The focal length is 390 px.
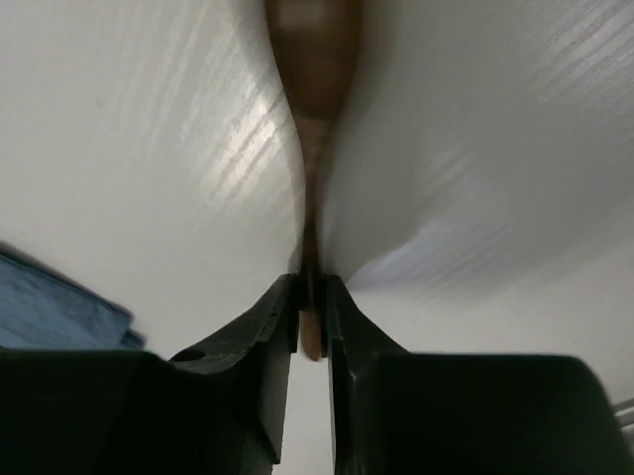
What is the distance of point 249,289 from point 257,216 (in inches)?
1.49

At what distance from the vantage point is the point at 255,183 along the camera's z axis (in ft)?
0.420

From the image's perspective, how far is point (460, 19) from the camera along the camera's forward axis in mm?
91

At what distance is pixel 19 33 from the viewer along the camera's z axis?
109 millimetres

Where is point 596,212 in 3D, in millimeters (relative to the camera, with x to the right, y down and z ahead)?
(82, -7, 116)

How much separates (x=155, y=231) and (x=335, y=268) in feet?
0.230

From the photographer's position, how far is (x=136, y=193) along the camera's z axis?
5.43 inches

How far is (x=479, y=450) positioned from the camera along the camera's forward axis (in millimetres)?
29

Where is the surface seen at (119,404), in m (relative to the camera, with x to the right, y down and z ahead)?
(-0.017, 0.014, 0.033)

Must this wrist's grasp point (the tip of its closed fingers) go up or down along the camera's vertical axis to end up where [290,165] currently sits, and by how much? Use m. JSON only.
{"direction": "up", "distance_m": 0.041}

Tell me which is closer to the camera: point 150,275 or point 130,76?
point 130,76

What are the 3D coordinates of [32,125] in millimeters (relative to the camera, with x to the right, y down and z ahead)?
(-97, -36, 127)

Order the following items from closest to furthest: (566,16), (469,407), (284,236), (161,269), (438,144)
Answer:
(469,407)
(566,16)
(438,144)
(284,236)
(161,269)

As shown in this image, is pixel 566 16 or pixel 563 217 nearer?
pixel 566 16

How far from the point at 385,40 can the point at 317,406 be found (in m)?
0.181

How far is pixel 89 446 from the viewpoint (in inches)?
1.16

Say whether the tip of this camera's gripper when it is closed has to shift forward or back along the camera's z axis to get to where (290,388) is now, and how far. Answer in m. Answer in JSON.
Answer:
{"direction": "forward", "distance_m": 0.053}

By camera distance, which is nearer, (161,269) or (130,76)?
(130,76)

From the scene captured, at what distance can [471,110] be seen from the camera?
0.339ft

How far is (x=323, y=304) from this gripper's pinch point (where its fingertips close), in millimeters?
10

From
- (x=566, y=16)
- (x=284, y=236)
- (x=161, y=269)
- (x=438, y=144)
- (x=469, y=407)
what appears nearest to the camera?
(x=469, y=407)

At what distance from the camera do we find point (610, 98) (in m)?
0.097

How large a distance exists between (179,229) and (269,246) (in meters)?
0.035

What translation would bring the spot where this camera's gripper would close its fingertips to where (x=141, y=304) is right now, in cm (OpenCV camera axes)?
(-7.9, 1.3, 2.7)

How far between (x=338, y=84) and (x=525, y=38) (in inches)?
1.81

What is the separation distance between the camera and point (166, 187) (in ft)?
0.441
